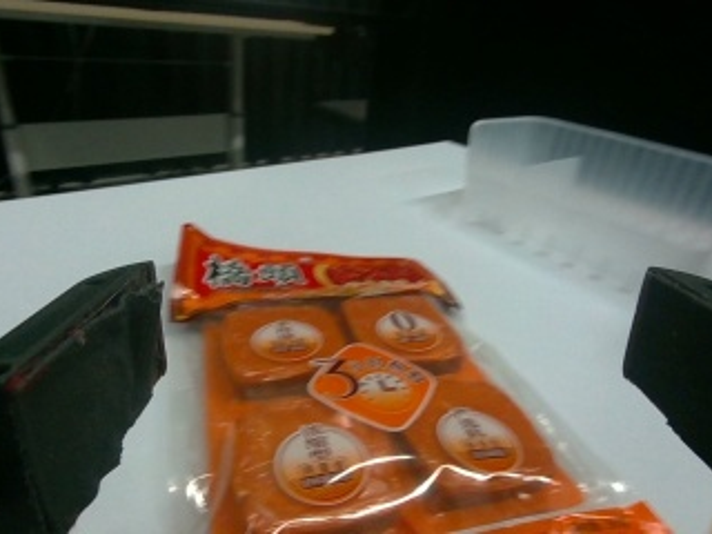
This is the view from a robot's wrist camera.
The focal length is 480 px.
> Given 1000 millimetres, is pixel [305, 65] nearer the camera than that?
nope
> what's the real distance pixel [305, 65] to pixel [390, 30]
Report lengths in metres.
1.089 metres
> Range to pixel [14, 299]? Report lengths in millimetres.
292 millimetres
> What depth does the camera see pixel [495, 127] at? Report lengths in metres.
0.501 metres
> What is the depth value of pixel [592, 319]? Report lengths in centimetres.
35.0 centimetres
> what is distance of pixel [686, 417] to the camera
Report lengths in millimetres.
78 millimetres
